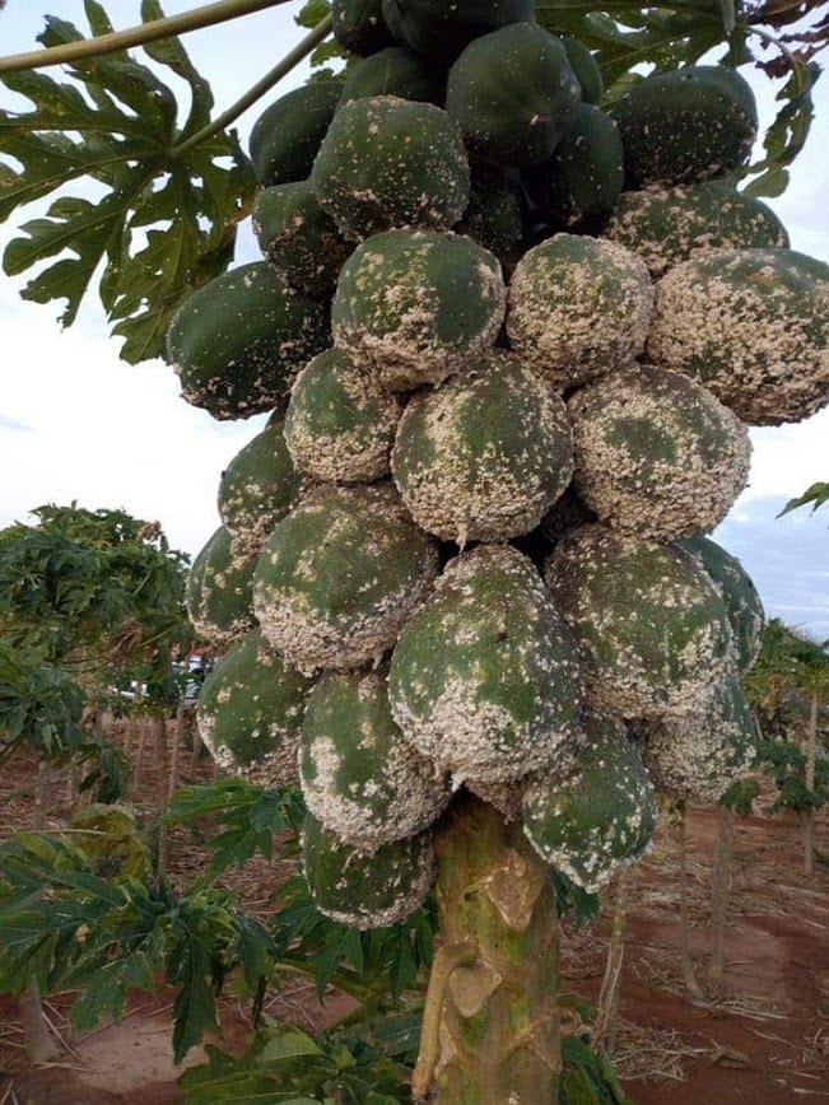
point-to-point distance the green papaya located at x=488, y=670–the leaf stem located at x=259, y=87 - 0.73 meters
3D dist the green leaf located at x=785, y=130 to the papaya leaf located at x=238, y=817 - 1.04 meters
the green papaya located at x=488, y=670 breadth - 0.14 meters
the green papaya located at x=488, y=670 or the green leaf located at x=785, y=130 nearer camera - The green papaya
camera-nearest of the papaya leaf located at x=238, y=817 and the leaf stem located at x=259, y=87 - The leaf stem
